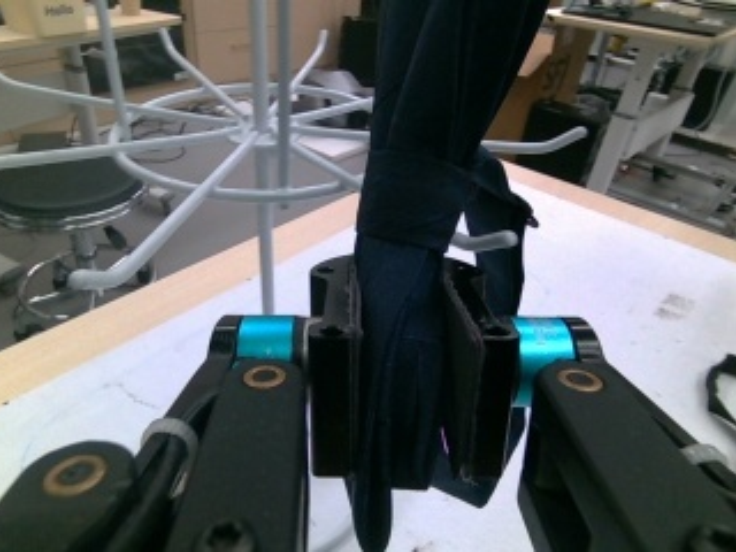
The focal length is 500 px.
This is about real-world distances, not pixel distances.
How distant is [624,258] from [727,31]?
1689 mm

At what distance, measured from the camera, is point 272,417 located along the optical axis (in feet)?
0.21

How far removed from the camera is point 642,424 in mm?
64

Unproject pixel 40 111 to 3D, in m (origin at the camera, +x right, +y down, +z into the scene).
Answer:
(-1.091, -0.547, 1.599)

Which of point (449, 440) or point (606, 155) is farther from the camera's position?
point (606, 155)

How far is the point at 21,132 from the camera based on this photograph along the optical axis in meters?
1.65

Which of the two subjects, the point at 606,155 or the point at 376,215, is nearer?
the point at 376,215

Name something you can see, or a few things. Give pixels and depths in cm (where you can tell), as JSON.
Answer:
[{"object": "rack hook", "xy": [479, 240]}, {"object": "dark fabric", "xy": [410, 334], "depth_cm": 9.4}]

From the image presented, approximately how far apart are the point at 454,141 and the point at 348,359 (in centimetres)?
4.4

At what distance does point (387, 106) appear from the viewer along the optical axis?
95 mm

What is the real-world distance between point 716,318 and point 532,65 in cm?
186.4

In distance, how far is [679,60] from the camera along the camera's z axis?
245.3 cm

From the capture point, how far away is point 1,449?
279 mm

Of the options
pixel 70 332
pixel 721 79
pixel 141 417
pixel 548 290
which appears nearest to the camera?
pixel 141 417

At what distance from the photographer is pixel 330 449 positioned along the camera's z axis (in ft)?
0.27

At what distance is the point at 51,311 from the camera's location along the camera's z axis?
127.2 centimetres

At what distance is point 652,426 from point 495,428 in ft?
0.08

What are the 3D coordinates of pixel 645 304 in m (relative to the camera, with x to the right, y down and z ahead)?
(0.254, 0.027, 0.469)
